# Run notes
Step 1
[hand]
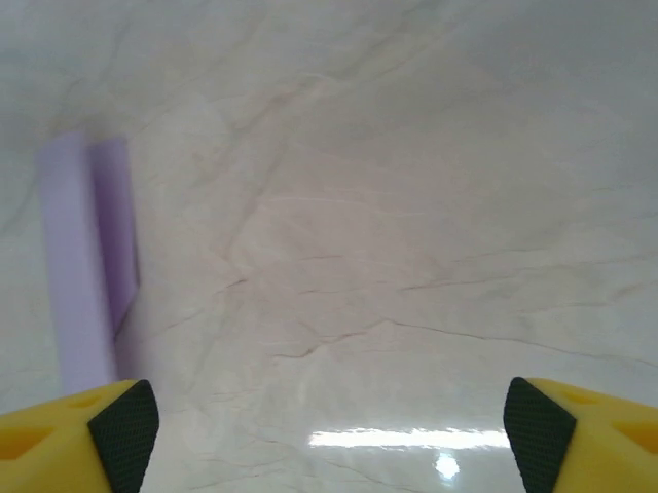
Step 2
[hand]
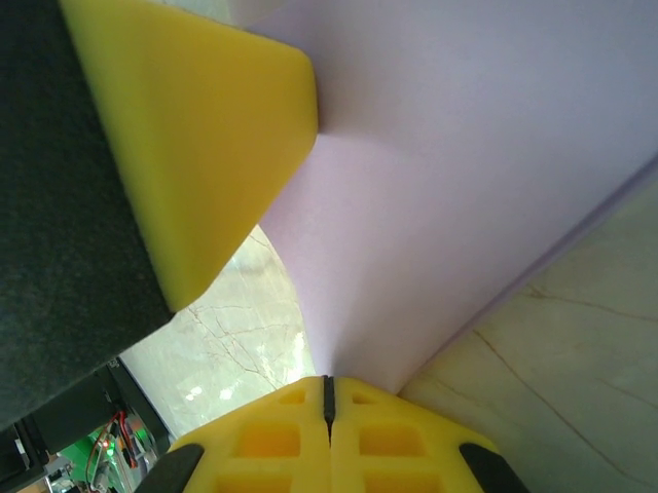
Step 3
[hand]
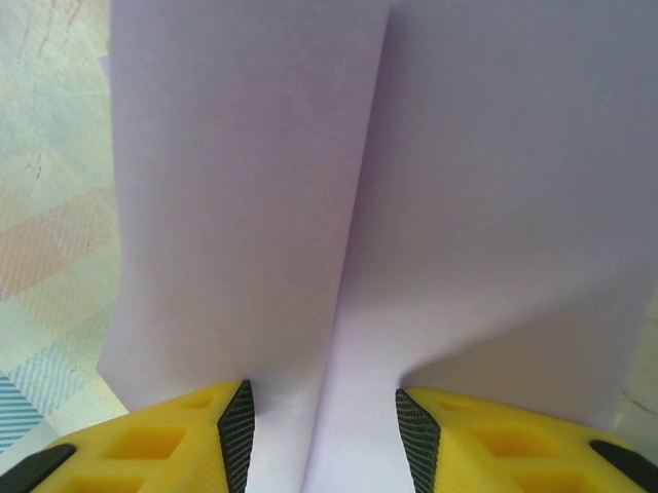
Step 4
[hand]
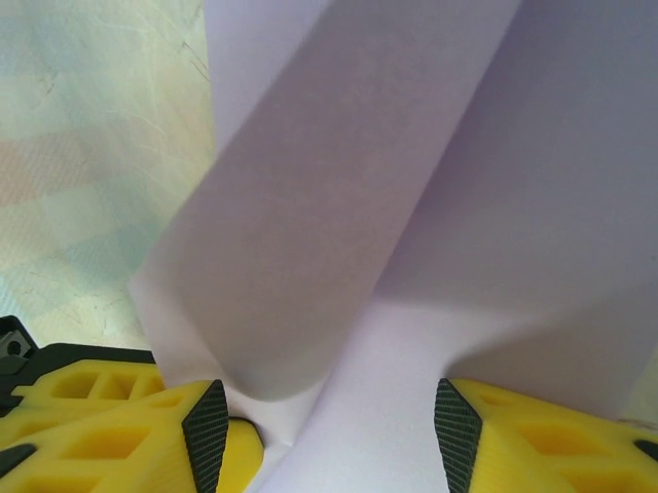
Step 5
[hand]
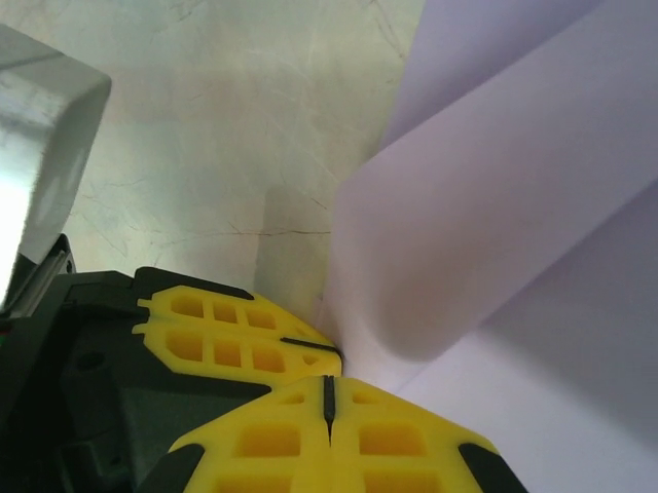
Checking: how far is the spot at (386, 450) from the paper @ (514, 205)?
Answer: 5.8 cm
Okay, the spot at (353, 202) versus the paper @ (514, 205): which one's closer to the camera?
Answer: the paper @ (514, 205)
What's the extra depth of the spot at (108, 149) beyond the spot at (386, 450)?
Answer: 14.0 cm
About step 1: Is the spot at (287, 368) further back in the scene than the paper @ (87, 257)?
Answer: no
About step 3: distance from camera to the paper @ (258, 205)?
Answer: 7.8 cm
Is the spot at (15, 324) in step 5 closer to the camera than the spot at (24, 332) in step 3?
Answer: yes
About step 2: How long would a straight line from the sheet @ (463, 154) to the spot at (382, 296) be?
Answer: 3.1 cm
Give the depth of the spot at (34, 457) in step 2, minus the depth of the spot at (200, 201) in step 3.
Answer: 20.9 cm
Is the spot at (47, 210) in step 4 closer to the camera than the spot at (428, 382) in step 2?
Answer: no
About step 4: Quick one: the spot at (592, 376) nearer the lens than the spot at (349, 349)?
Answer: yes
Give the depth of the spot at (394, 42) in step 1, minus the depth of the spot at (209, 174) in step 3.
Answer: 9.7 cm
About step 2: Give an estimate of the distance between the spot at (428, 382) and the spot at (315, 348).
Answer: 3.3 cm
